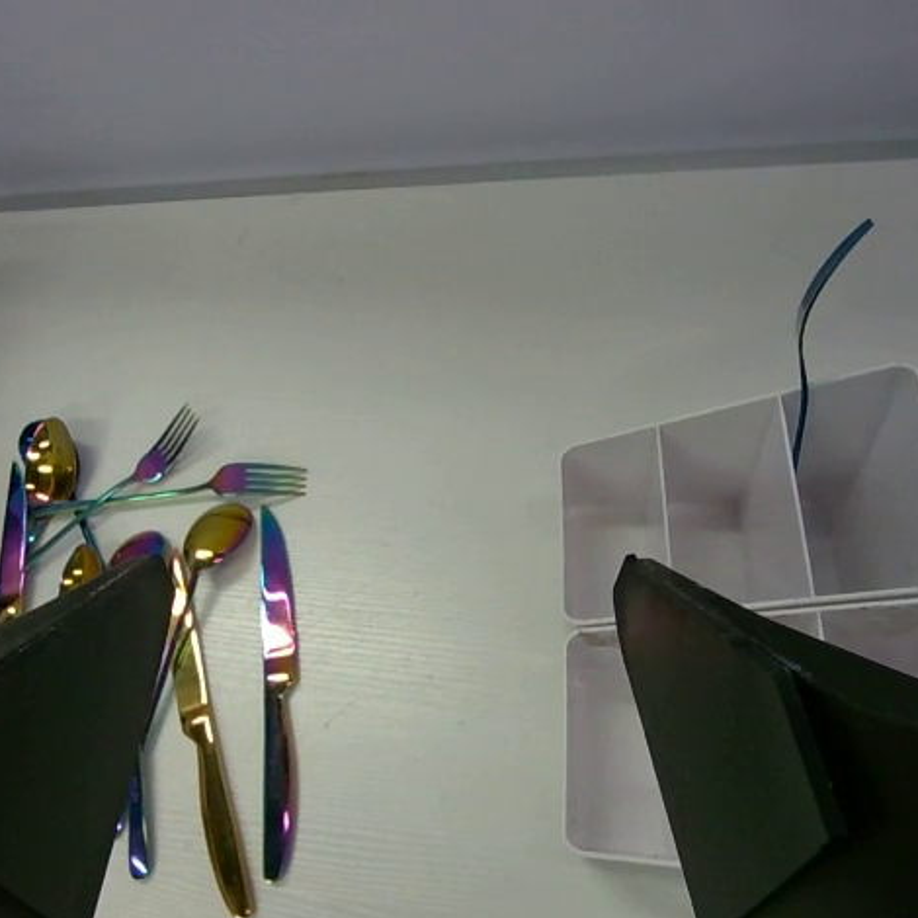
Q: Fingertips to the gold spoon @ (223,528): how far? (Unit: cm) Leave out the unit.
A: 35
